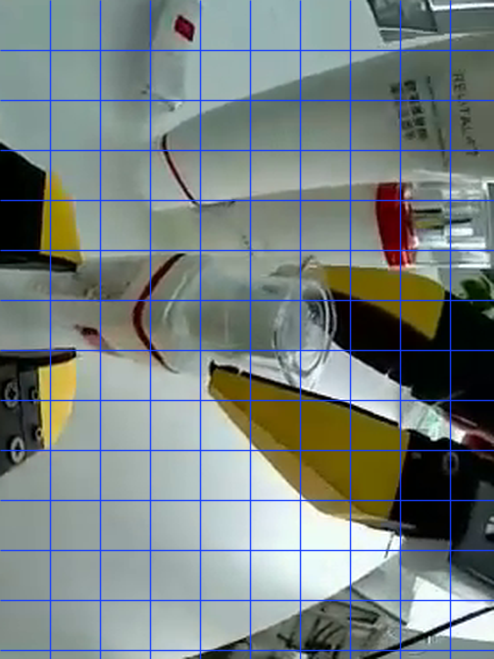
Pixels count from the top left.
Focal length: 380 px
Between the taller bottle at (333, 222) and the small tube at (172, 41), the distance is 13.1 cm.
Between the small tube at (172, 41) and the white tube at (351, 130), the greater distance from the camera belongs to the small tube.
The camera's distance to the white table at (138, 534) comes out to 19.4 cm.
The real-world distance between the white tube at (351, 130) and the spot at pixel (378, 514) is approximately 11.8 cm.
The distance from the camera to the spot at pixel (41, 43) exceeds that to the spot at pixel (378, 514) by 5.1 cm.
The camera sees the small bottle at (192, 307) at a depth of 8.4 cm.
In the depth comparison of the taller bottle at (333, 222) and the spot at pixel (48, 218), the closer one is the spot at pixel (48, 218).
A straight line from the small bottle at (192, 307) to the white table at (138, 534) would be 17.7 cm long.
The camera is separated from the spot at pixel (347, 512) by 6.9 cm.
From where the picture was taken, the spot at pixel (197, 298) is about 8.4 cm away.
